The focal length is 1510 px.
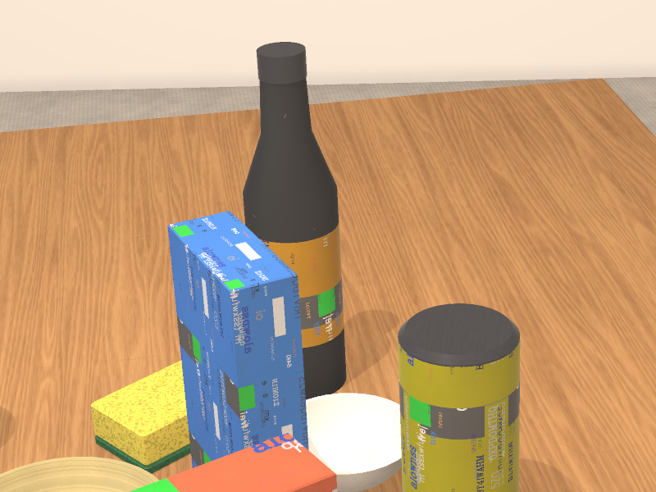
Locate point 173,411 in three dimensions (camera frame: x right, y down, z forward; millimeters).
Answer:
(-95, 102, 928)

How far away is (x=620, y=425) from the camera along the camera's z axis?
945mm

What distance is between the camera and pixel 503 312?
1.087 metres

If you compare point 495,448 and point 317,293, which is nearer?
point 495,448

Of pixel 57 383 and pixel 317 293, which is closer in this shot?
pixel 317 293

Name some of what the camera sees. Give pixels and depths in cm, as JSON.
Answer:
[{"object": "bowl", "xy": [355, 438], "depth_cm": 93.4}]

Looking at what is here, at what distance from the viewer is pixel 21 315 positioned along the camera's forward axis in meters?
1.120

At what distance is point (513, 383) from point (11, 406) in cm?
36.5

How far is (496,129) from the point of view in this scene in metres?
1.413

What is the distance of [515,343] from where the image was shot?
80.5 centimetres

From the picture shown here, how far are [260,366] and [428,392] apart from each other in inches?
3.77

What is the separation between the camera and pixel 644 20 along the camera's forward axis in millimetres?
3299

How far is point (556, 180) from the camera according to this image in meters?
1.298

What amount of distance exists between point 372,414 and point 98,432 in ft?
0.565

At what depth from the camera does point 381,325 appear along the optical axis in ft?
3.537

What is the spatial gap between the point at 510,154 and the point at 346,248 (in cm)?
23.5

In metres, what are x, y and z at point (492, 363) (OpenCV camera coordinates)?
(0.086, 0.062, 0.792)

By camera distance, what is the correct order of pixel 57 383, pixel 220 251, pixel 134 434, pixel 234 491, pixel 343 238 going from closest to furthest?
1. pixel 234 491
2. pixel 220 251
3. pixel 134 434
4. pixel 57 383
5. pixel 343 238
